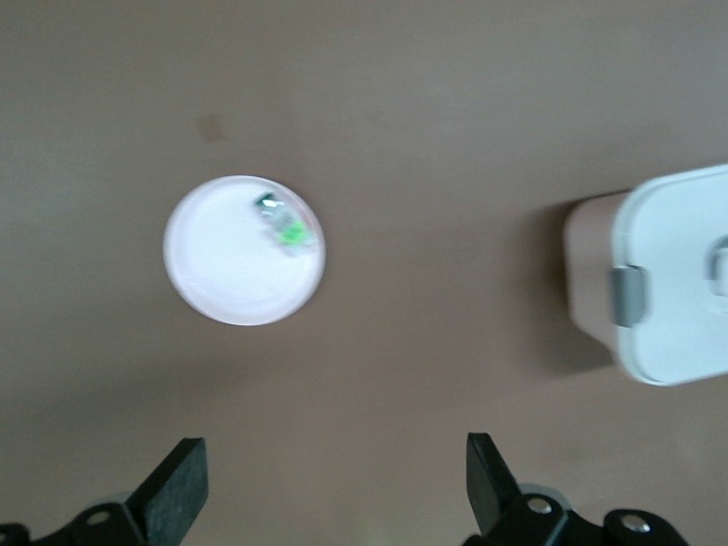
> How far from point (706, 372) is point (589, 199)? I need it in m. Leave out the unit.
0.258
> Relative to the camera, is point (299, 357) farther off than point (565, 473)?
nope
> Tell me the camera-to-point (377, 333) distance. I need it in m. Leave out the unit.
0.602
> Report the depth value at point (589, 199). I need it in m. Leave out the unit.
0.615
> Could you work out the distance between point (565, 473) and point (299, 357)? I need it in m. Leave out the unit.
0.464
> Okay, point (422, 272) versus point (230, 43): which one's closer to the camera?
point (230, 43)
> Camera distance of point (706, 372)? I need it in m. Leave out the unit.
0.507
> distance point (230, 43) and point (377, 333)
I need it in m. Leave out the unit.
0.400
